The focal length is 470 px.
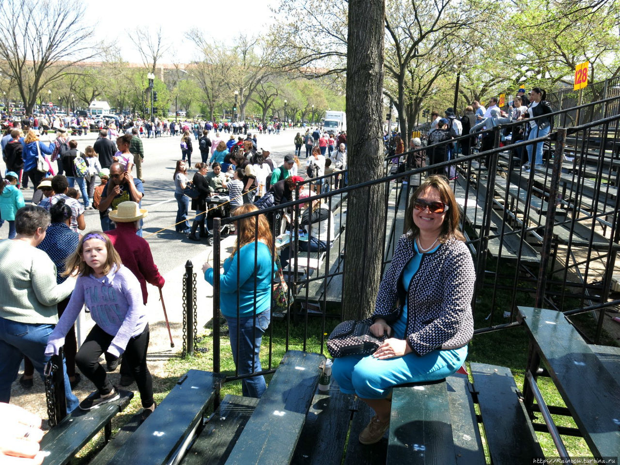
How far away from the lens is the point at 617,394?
2.28 m

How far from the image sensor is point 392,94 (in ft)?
97.7

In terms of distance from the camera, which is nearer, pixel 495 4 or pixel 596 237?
pixel 596 237

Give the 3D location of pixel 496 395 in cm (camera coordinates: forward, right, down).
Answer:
(314, 124, 108)

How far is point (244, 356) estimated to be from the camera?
158 inches

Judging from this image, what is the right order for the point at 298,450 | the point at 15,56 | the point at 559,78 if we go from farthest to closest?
1. the point at 15,56
2. the point at 559,78
3. the point at 298,450

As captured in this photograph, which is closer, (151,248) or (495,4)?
(151,248)

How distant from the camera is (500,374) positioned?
11.2ft

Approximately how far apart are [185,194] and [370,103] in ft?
25.9

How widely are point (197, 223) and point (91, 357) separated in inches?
288

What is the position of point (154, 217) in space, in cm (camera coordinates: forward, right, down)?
(1256, -412, -39)

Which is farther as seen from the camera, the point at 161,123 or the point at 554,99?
the point at 161,123

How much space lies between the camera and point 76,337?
5039mm

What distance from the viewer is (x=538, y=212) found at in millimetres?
7199

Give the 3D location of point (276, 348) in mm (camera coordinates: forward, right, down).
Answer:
(5570, -396, 1360)

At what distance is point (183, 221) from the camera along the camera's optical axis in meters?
10.6

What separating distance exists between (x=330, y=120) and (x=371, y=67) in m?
45.4

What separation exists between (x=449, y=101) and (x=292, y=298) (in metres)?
40.6

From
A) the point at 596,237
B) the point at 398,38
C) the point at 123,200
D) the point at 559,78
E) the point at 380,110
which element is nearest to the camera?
the point at 380,110

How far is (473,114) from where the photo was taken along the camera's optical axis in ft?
61.2

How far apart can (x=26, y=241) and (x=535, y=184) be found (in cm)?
966

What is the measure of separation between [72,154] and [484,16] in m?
14.4

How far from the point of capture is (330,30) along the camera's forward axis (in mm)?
20594
